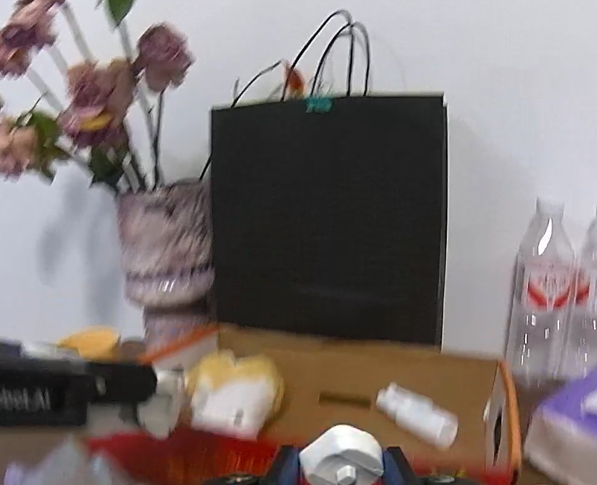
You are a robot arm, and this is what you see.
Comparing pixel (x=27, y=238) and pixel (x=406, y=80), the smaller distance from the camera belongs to pixel (x=406, y=80).
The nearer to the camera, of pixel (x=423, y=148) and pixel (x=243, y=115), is pixel (x=423, y=148).
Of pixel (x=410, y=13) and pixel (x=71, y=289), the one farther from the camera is pixel (x=71, y=289).
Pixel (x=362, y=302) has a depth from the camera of 45.8 cm.
